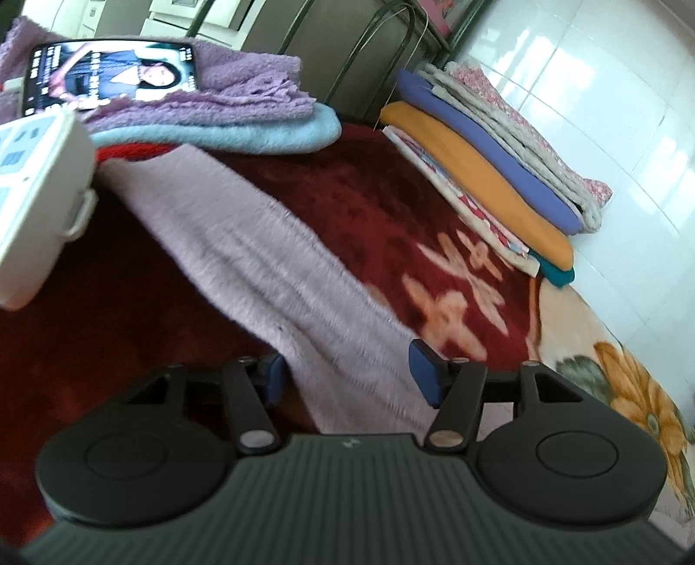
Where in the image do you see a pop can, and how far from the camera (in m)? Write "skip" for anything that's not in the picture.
skip

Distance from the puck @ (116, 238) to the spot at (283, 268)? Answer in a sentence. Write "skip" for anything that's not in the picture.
skip

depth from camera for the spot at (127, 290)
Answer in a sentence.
The spot at (127, 290) lies at roughly 0.115 metres from the camera.

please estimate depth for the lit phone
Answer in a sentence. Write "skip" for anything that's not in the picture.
The distance between the lens and the lit phone is 0.172 metres.

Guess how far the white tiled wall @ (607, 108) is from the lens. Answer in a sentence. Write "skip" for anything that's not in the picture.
The depth of the white tiled wall @ (607, 108) is 0.537 metres.

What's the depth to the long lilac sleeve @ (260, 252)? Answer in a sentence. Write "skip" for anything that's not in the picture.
From the viewpoint of this photo, the long lilac sleeve @ (260, 252) is 0.164 metres away.

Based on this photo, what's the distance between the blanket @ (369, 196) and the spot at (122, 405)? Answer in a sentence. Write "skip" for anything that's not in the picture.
Measured in 3D, the distance from the blanket @ (369, 196) to the spot at (122, 405) is 0.316 metres.

